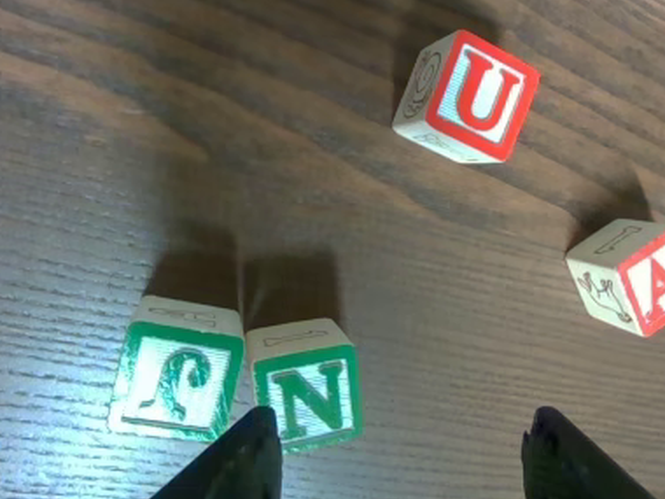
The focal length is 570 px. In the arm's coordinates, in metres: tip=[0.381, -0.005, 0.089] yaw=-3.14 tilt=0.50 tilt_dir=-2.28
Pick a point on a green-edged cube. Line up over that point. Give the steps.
Green-edged cube: pixel (301, 352)
Spot straight below the gripper: (306, 331)
Gap right in the image ~ -0.003 m
Gap up in the image ~ -0.004 m
Image right, in the arm's axes = (cos(yaw), sin(yaw)) = (cos(-3.14), sin(-3.14)) = (-1.000, -0.002)
Image up, in the arm's axes = (-sin(yaw), cos(yaw)) = (0.002, -1.000)
Move = gap right * image right + gap up * image up = -0.003 * (-1.000, -0.002) + (-0.004) * (0.002, -1.000) = (0.003, 0.004) m
Goal = tip + move = (0.381, -0.005) + (0.003, 0.004) = (0.384, -0.001) m
Length of the move = sqrt(0.003**2 + 0.004**2) = 0.005 m
Lined up before the move (within 0.02 m)? 0.005 < 0.02, so yes
